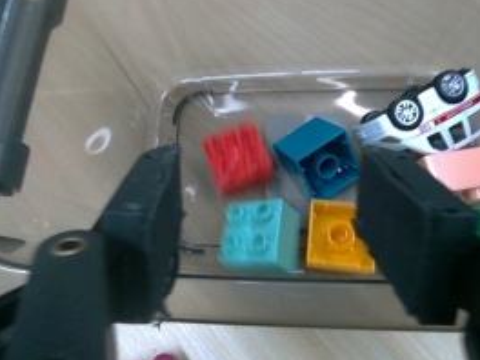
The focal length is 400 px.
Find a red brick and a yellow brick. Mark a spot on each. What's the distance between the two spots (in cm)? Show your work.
Red brick: pixel (239, 155), depth ~ 21.5 cm
Yellow brick: pixel (337, 235), depth ~ 19.5 cm
Offset in the image plane ~ 6.2 cm
Depth offset = 21.5 - 19.5 = 2.0 cm
Straight-line distance = sqrt(offset in the image plane**2 + depth offset**2) = sqrt(6.2**2 + 2.0**2) = 6.5 cm
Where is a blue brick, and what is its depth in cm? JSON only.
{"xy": [317, 155], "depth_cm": 20.9}
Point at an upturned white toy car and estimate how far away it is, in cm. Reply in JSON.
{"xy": [433, 110], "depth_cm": 19.3}
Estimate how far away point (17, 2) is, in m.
0.144
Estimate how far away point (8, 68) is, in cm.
13.8
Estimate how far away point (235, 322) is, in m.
0.091
